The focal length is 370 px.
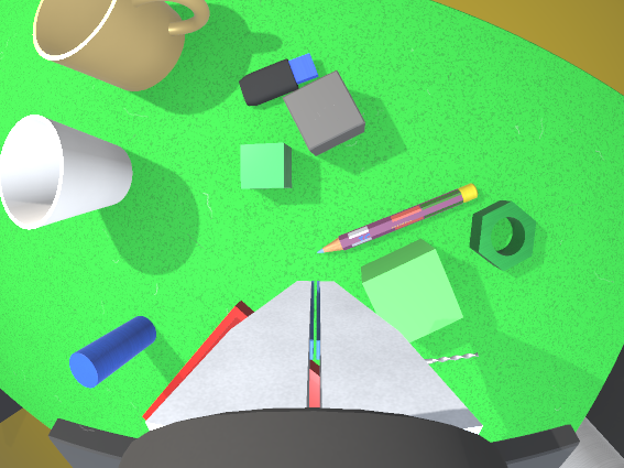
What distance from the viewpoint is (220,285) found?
0.251 meters

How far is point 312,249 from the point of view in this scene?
24.1cm

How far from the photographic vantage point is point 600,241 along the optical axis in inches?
8.43

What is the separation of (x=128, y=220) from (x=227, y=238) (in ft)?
0.275

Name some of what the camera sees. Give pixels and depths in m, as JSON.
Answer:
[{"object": "cylinder", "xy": [111, 351], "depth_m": 0.206}, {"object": "pencil", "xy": [402, 218], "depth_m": 0.222}, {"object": "nut", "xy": [518, 236], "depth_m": 0.212}, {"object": "block", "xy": [265, 165], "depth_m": 0.211}, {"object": "plug", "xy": [276, 79], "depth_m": 0.219}]

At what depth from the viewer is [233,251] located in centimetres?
24.7

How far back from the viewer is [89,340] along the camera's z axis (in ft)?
0.901

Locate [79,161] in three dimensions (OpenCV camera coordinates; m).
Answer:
(-0.136, -0.041, 0.181)

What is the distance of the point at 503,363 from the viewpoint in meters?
0.234

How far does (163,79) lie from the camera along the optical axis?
0.785 ft

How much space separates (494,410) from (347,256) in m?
0.173

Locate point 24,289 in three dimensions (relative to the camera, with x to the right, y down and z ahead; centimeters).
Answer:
(-28.4, 5.6, 28.0)

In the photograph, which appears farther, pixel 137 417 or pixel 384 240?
pixel 137 417

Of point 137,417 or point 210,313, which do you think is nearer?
point 210,313

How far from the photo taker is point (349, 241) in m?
0.227

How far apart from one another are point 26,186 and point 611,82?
1.382m

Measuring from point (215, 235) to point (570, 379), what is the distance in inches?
11.87
